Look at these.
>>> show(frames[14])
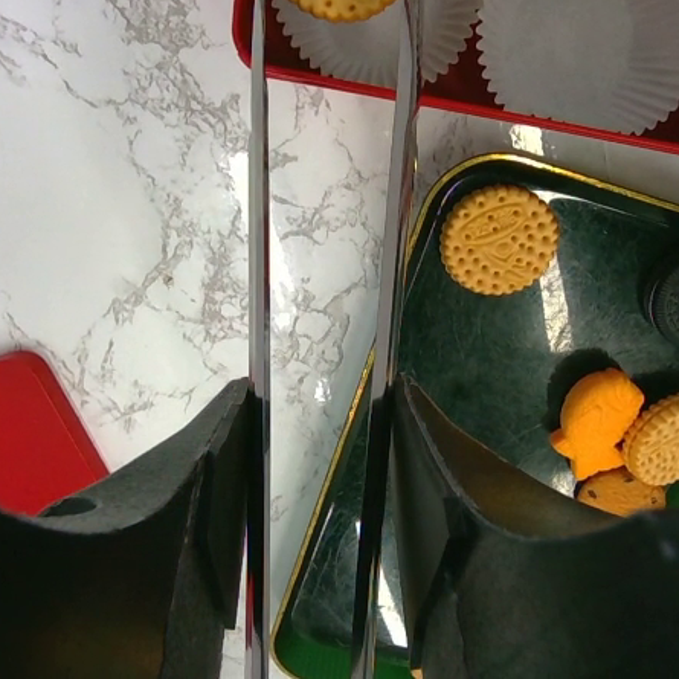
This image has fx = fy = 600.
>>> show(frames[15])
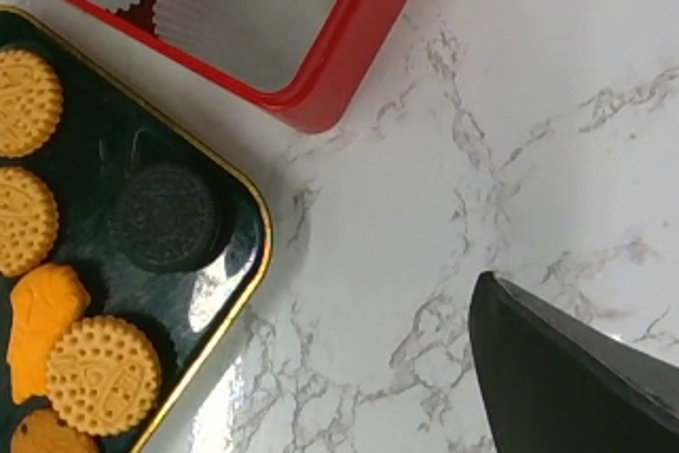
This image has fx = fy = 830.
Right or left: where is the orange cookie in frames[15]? left
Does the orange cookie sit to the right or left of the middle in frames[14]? right
